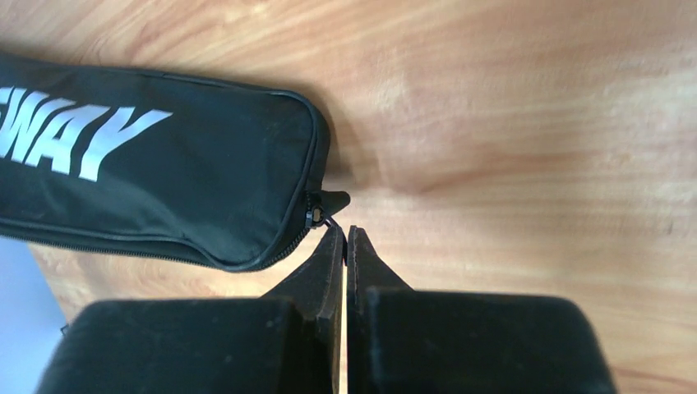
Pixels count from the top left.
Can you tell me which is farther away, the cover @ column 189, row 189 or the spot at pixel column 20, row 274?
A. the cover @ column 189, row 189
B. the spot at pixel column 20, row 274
B
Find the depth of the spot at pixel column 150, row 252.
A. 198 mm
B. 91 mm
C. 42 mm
A
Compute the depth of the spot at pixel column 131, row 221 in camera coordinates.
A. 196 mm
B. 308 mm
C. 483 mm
A
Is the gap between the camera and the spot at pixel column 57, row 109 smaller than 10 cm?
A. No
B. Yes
A
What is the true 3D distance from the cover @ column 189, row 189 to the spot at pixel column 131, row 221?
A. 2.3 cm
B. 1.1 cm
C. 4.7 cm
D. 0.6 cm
C
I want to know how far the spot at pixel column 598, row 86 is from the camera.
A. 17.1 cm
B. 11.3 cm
B
